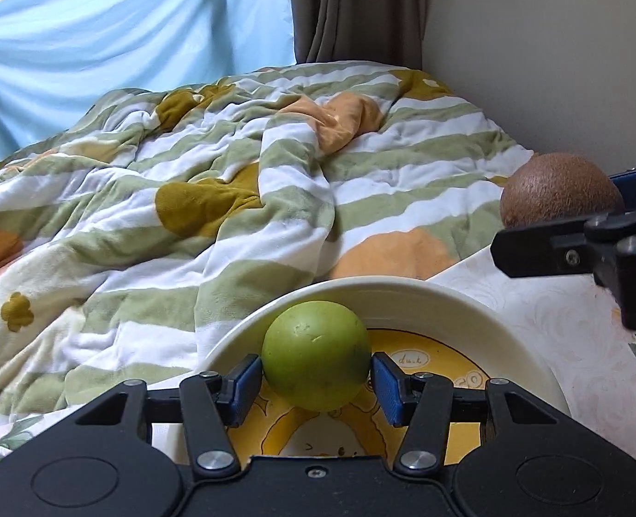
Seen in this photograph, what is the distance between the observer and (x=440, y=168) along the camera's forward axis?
58.7cm

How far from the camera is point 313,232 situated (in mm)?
423

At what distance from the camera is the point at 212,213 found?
487 mm

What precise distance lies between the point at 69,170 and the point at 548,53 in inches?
43.48

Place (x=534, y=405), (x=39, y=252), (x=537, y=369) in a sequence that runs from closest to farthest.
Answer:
(x=534, y=405) → (x=537, y=369) → (x=39, y=252)

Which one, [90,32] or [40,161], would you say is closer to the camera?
[40,161]

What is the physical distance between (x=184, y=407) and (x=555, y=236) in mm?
115

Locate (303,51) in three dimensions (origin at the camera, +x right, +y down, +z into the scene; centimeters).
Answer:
(-5.1, -73.5, 106.5)

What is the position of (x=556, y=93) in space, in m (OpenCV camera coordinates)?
(0.580, -0.417, 0.623)

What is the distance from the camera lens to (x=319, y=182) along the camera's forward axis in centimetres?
54.0

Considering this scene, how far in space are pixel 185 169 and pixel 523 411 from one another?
0.66 metres

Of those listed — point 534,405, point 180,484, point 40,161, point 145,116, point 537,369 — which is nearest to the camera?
point 180,484

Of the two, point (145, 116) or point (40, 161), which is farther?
point (145, 116)

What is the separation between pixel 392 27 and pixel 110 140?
98.5cm

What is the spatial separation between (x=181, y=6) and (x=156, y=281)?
39.17 inches

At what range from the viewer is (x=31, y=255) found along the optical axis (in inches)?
16.49

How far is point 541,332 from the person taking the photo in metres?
0.19

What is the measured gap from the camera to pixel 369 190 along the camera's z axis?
1.868 feet

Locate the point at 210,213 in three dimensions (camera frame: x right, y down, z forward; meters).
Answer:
(-0.158, -0.068, 0.487)

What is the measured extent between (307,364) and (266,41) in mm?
1286

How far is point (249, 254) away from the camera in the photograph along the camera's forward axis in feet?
1.28

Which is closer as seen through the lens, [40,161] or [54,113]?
[40,161]

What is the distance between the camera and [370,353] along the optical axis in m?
0.14
